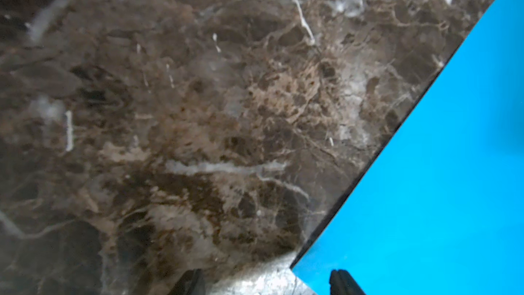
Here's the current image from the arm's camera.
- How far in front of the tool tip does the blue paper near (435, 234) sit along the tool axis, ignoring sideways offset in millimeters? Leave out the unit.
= 34
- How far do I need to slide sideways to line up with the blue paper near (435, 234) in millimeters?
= 91 to the right
